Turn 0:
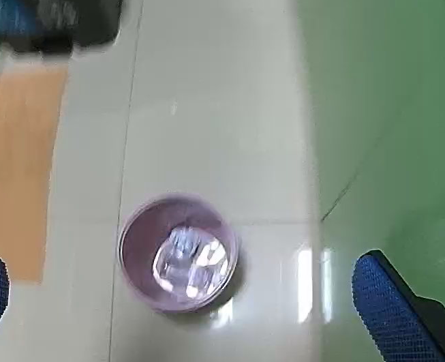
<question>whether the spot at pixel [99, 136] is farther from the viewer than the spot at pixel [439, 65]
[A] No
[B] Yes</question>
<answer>[B] Yes</answer>
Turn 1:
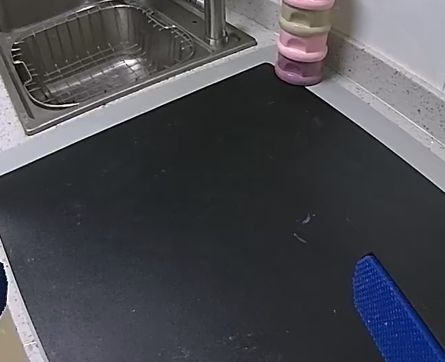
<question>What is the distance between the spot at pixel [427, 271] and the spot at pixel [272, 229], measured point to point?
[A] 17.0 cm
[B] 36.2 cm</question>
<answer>[A] 17.0 cm</answer>
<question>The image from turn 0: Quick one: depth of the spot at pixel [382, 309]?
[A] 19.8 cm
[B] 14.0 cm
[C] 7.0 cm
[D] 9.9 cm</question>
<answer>[D] 9.9 cm</answer>
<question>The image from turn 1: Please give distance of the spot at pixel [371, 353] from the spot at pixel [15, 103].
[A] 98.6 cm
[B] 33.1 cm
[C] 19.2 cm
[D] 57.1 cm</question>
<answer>[D] 57.1 cm</answer>
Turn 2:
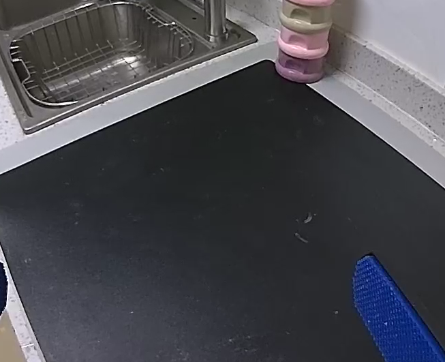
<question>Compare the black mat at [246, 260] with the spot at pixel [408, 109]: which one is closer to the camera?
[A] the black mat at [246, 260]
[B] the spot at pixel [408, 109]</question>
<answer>[A] the black mat at [246, 260]</answer>
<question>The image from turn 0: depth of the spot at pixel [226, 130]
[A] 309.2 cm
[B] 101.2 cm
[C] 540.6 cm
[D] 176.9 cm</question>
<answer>[B] 101.2 cm</answer>
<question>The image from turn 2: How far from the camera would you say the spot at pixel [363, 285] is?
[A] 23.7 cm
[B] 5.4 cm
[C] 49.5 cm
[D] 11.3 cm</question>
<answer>[D] 11.3 cm</answer>
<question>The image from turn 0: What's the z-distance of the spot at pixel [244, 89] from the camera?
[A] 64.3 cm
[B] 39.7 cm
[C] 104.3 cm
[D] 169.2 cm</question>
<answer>[C] 104.3 cm</answer>
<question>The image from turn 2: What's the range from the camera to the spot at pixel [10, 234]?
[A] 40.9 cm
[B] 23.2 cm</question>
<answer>[A] 40.9 cm</answer>
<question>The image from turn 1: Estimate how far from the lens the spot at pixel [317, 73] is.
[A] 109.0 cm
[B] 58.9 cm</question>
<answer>[B] 58.9 cm</answer>
